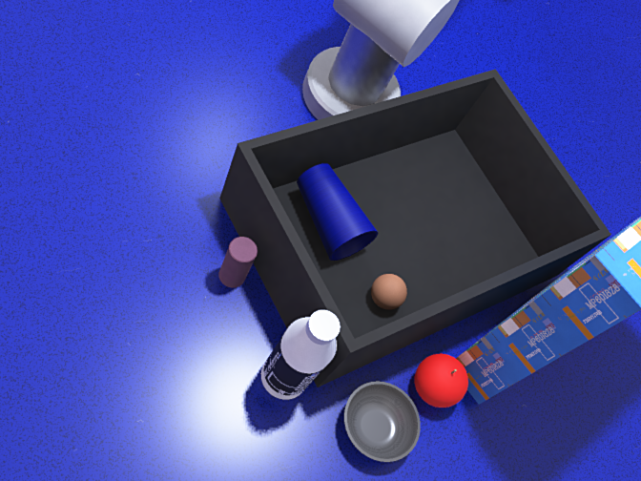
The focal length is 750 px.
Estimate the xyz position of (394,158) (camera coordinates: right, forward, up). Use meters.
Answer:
(0.100, 1.021, 0.111)

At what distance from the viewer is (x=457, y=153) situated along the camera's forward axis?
3.470 feet

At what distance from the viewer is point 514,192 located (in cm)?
101.3

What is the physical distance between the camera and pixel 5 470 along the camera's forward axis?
71.4 cm

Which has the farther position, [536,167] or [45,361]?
[536,167]

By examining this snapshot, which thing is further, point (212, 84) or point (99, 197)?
point (212, 84)

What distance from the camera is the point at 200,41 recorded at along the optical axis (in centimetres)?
102.5

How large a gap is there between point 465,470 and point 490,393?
0.09 metres

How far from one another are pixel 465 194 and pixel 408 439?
0.36m

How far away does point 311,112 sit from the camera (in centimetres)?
101.6

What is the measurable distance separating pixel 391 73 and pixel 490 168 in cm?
19.9

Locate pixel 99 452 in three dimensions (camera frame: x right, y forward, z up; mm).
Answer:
(-221, 746, -212)

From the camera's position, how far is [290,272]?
0.81 m

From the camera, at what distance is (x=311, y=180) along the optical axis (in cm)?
90.3

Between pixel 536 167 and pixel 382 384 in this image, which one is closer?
pixel 382 384

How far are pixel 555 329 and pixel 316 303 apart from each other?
236 mm

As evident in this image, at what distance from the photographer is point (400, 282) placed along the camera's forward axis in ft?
2.90
